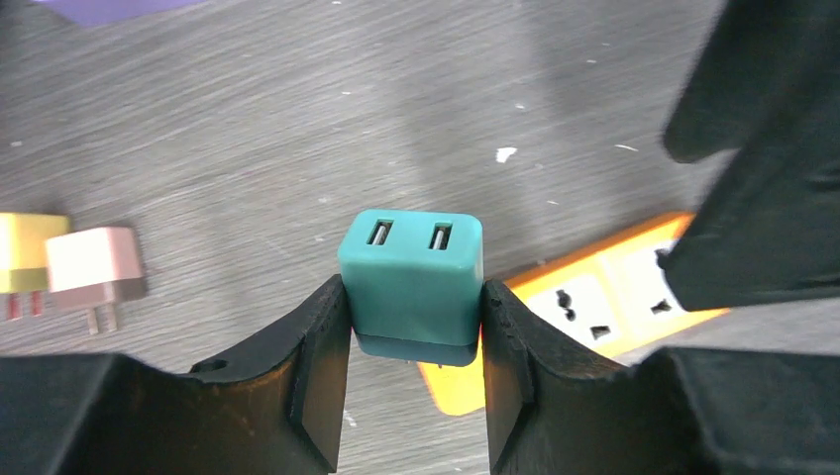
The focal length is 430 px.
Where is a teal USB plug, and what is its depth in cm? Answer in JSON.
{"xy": [409, 251], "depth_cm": 11.7}
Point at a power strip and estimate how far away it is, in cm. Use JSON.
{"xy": [599, 292], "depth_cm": 20.3}
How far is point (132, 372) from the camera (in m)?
0.04
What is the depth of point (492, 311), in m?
0.12
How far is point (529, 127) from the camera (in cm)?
23.5
